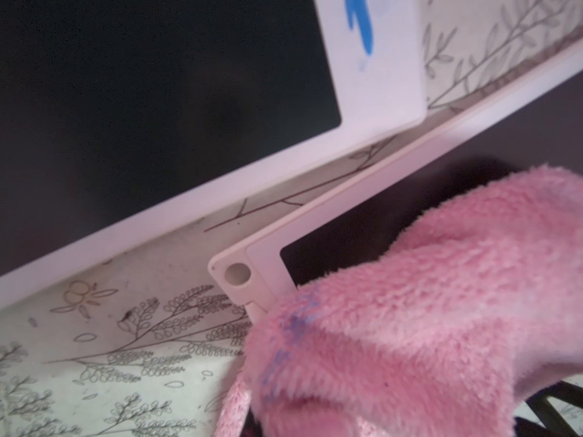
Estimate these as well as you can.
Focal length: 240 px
- Measure the straight-line distance from the surface at [431, 160] to the surface at [280, 377]. (in centimetres)
= 7.4
- I need to know: is the surface at [173, 380] over 20 cm from the camera? Write 1 for yes and 0 for no.
= 0
- What's the length of the vector from the surface at [493, 135] to the surface at [36, 376]? (in centimetres)
= 17.1
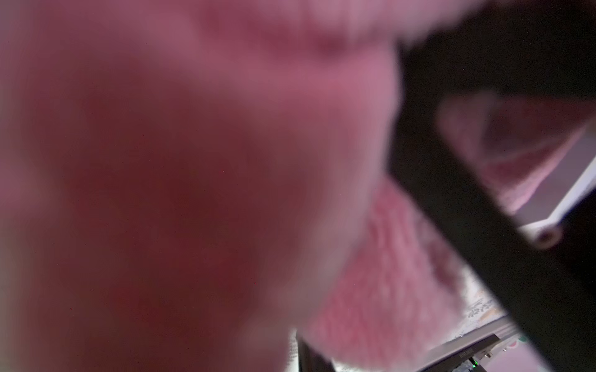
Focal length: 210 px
- Measure the straight-line distance from the surface at [313, 341] to the surface at [268, 334]. (in centimetres)
= 2.3
- I need to know: is the surface at [295, 326] over 4 cm from the camera? Write 1 for yes and 0 for no.
= 1
- What's the length of the vector from the surface at [304, 313] to the surface at [310, 356]? (in centimetres)
= 2.6
